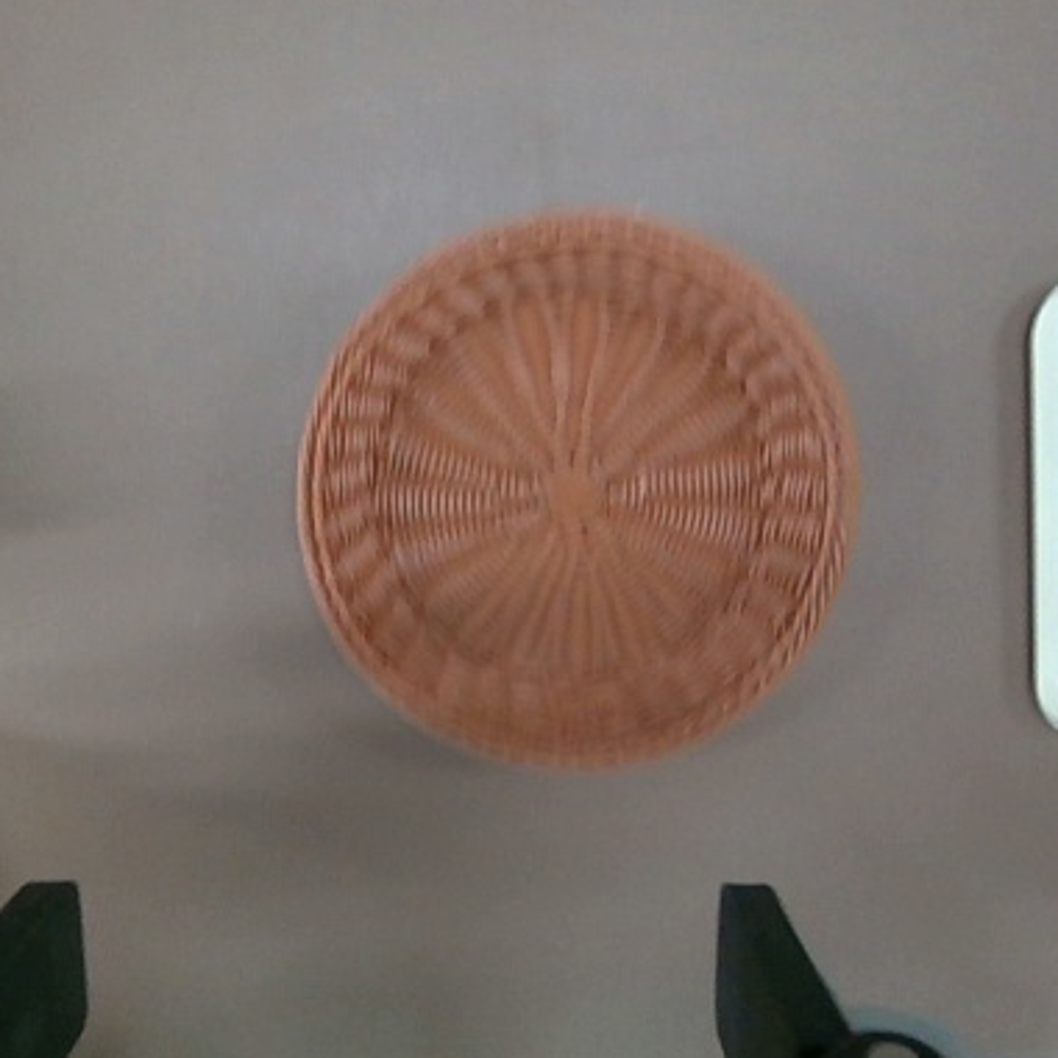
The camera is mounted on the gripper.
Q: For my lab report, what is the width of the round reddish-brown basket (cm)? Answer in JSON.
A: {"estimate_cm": 29.0}
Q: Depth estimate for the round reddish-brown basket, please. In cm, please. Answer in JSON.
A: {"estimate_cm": 60.6}
